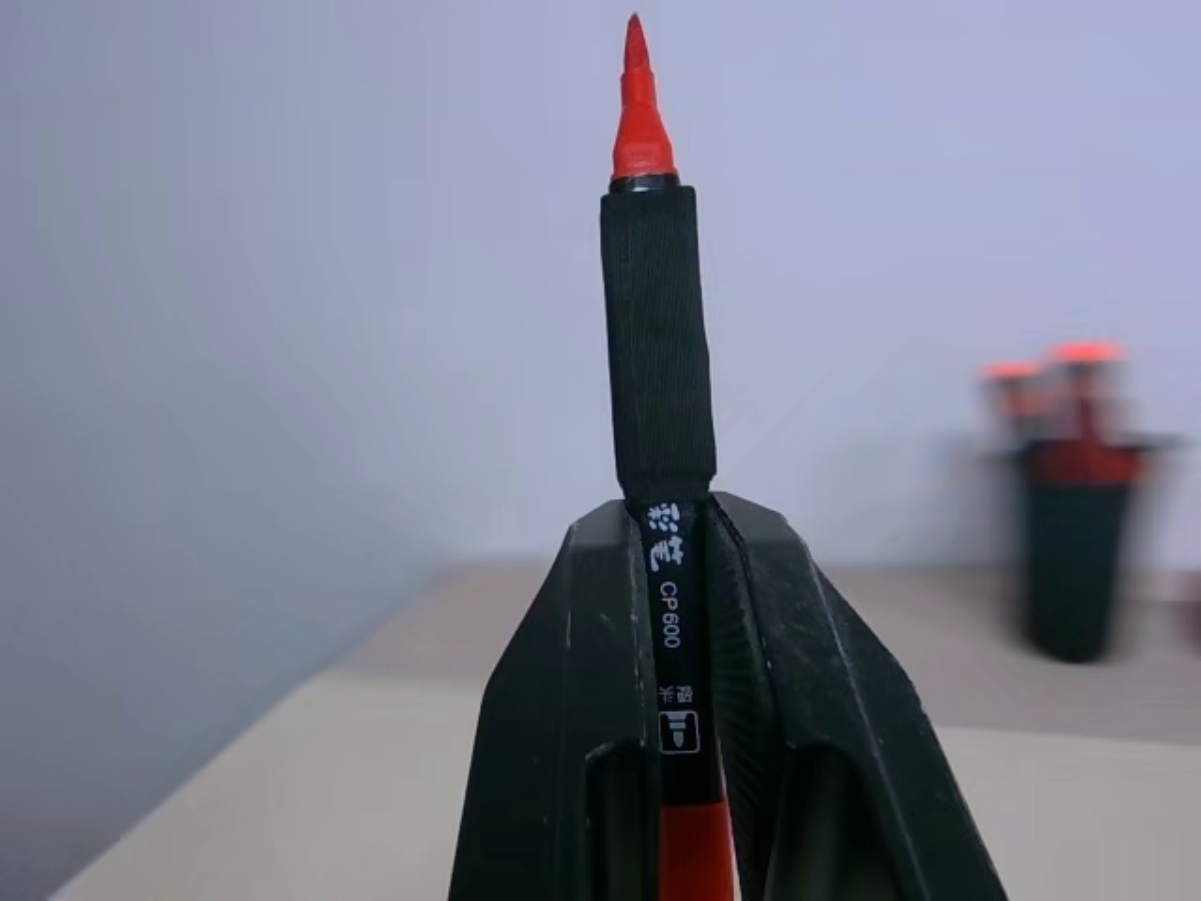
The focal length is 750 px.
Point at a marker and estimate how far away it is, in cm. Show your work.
Position in the image: (665, 445)
Edges: (618, 462), (713, 455)
Apparent span = √((713 - 618)² + (462 - 455)²) = 95 px
True span ≈ 1.2 cm
Distance = focal length × true span / apparent span = 750 × 1.2 / 95 = 9.5 cm
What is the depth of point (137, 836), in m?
0.383
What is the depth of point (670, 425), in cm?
9.6
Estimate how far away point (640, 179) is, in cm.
10.0
